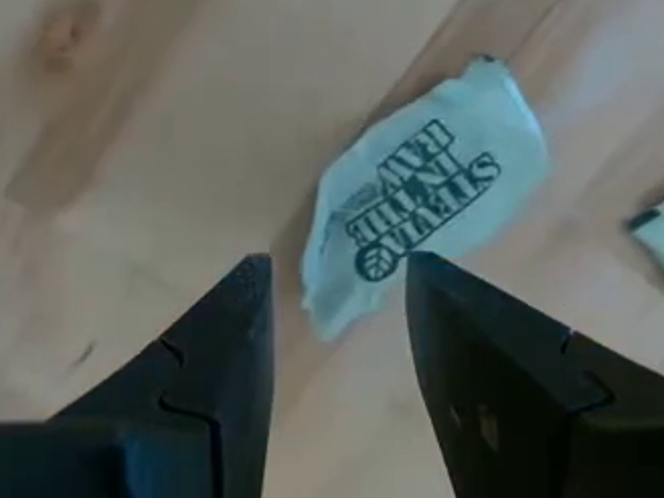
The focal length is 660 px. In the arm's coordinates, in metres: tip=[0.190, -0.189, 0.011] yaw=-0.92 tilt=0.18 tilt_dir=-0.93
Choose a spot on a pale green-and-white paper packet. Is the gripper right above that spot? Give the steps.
Pale green-and-white paper packet: at (428, 185)
Going straight down, the gripper lands at: (316, 236)
Error right in the image ≈ 0.020 m
Error up in the image ≈ 0.010 m
Image right, in the arm's axes = (cos(yaw), sin(yaw)) = (cos(-0.92), sin(-0.92)) = (0.606, -0.796)
Image up, in the arm's axes = (-sin(yaw), cos(yaw)) = (0.796, 0.606)
Move = error right * image right + error up * image up = 0.020 * (0.606, -0.796) + 0.010 * (0.796, 0.606) = (0.020, -0.010) m
Target = tip + move = (0.190, -0.189) + (0.020, -0.010) = (0.210, -0.199) m
Distance to move = sqrt(0.020^2 + (-0.010)^2) = 0.022 m
Lined up (within 0.02 m)? 0.022 >= 0.02, so no
